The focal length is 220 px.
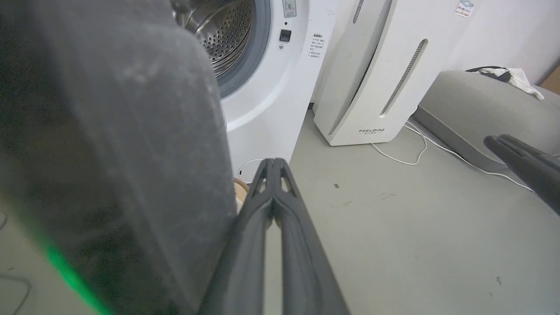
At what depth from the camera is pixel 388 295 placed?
54.7 centimetres

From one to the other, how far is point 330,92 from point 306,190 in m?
0.462

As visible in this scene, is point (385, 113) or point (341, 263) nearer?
point (341, 263)

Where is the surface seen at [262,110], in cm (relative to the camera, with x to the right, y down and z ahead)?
(-3.6, -10.2, 52.6)

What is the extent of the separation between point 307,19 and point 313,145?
0.625m

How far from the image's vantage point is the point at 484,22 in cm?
111.1

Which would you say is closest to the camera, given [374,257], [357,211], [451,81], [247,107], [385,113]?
[247,107]

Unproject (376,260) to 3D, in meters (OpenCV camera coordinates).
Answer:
(0.295, 0.322, 0.619)

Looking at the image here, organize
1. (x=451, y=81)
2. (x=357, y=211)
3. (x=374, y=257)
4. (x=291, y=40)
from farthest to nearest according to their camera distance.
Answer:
(x=451, y=81) > (x=357, y=211) > (x=374, y=257) > (x=291, y=40)

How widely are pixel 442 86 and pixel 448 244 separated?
91.9 centimetres

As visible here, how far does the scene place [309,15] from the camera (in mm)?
409

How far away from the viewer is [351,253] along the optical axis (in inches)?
24.60

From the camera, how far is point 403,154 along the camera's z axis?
1064 mm

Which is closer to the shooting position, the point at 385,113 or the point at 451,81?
the point at 385,113

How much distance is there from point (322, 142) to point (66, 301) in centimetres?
95.8

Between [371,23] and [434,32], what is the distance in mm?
220

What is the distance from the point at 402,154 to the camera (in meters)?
1.064

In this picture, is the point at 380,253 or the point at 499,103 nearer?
the point at 380,253

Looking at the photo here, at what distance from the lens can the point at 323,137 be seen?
1.051m

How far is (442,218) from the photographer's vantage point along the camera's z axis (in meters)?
0.773

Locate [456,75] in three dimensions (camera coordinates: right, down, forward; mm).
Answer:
(1015, -429, 1158)

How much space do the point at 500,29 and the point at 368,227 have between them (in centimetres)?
148.5

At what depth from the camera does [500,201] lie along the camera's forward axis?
90.0 centimetres
